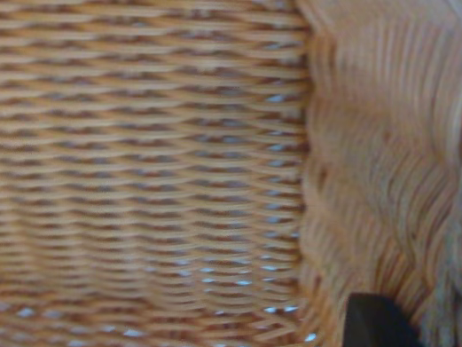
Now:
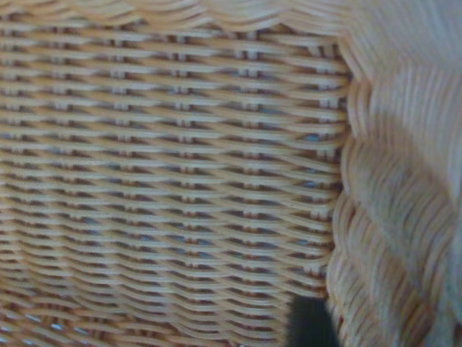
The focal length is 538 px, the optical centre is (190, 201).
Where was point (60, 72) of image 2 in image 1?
out of view
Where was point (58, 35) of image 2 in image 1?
out of view
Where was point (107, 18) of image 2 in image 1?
out of view
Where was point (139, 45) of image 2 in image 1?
out of view
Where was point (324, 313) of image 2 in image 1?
on the gripper
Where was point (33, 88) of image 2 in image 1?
out of view
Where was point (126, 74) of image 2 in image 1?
out of view
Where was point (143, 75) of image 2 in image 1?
out of view
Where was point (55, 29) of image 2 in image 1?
out of view
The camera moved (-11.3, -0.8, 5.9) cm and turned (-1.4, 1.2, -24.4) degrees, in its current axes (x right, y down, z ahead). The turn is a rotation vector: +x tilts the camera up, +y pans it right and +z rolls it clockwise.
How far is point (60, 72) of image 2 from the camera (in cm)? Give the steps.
In image 1: out of view, so can't triangulate
Depth ~ 19.6 cm
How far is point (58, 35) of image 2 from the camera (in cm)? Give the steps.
In image 1: out of view, so can't triangulate
Depth ~ 19.0 cm
